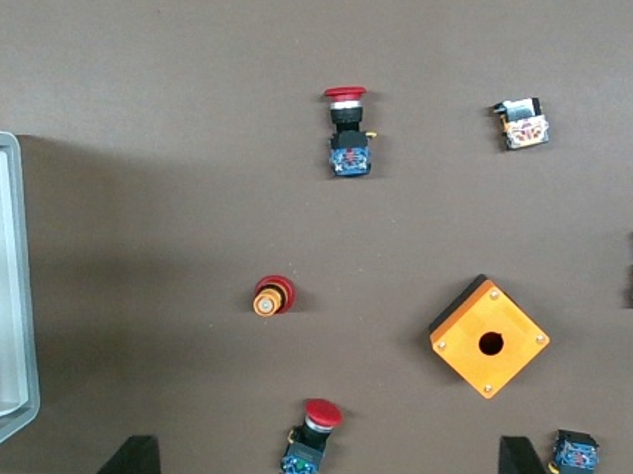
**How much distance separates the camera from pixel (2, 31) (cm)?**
Roughly 56.7 cm.

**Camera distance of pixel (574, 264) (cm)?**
It's 52.5 cm away.

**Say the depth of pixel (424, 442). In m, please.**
Somewhere near 0.567 m.

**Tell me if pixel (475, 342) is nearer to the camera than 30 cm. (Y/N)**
N.

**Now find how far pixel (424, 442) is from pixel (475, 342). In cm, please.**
They're about 14.5 cm apart.

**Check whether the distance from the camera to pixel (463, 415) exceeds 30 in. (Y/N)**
N.

